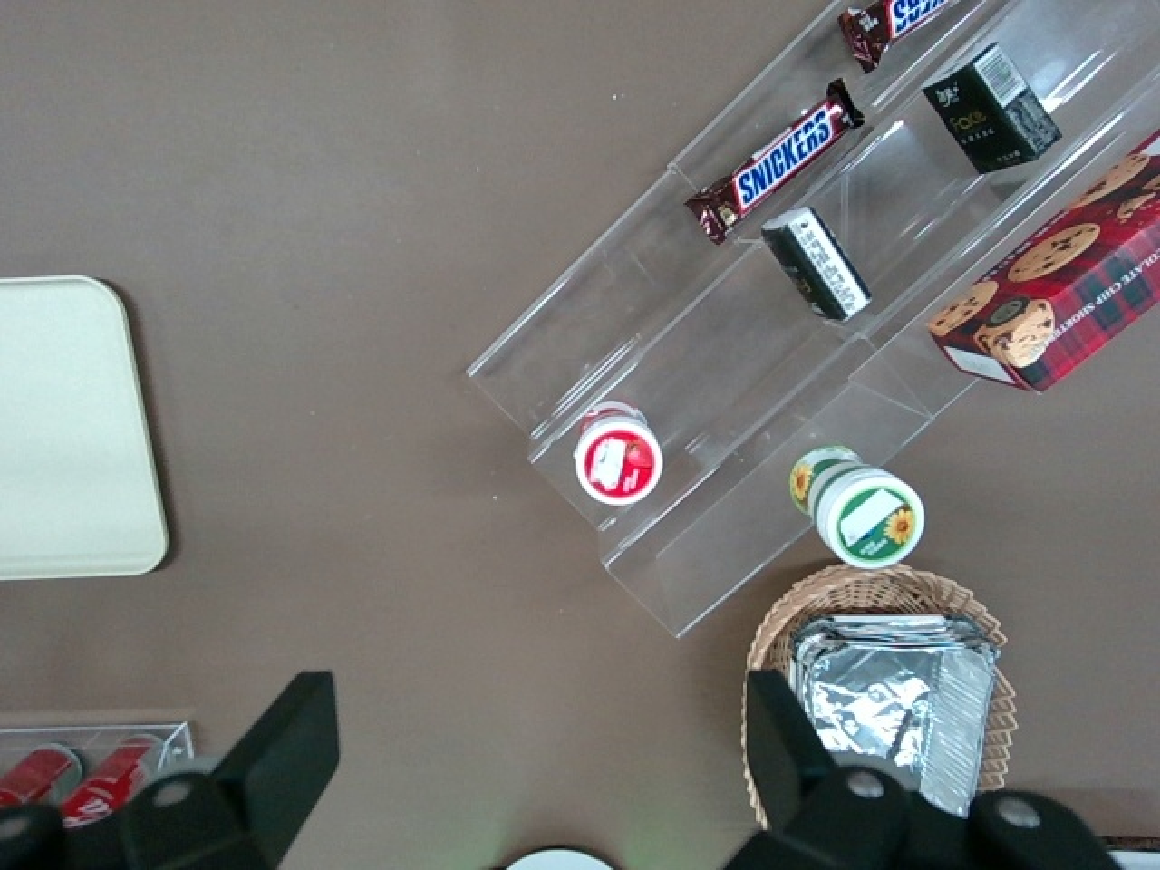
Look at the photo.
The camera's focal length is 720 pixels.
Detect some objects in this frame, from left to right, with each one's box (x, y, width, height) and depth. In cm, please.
1. clear plastic tray: [469, 0, 691, 634]; 60.0 cm
2. white round container: [575, 401, 88, 105]; 40.8 cm
3. chocolate bar: [685, 80, 180, 165]; 48.8 cm
4. wicker basket: [741, 566, 276, 262]; 61.8 cm
5. chocolate bar: [761, 208, 111, 113]; 40.2 cm
6. white round container: [790, 448, 134, 121]; 36.8 cm
7. silver foil package: [790, 616, 209, 200]; 58.1 cm

